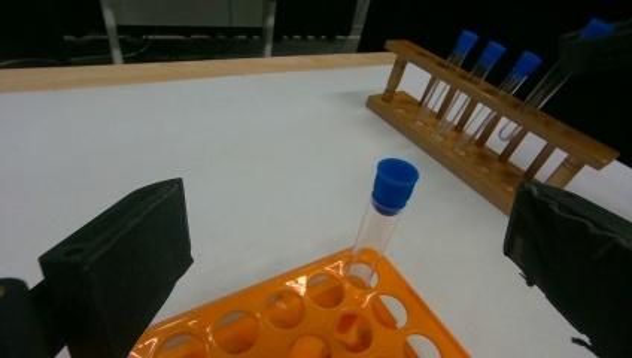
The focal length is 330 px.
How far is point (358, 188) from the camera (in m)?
0.296
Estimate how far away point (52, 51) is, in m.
1.371
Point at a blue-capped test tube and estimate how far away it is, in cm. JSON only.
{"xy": [494, 48], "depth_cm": 29.8}
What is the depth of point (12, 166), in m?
0.239
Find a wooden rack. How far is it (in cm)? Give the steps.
Pixel: (483, 167)
Edge pixels: (459, 178), (505, 94)
Size in pixels = √((505 − 459)² + (178 − 94)²) = 96 px
Physical size ≈ 9.0 cm
Depth = focal length × physical size / size in pixels = 330 × 9.0 / 96 = 30.9 cm
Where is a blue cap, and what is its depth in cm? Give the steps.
Pixel: (398, 175)
Edge pixels: (379, 209), (403, 161)
Size in pixels = √((403 − 379)² + (209 − 161)²) = 54 px
Physical size ≈ 2.1 cm
Depth = focal length × physical size / size in pixels = 330 × 2.1 / 54 = 12.8 cm
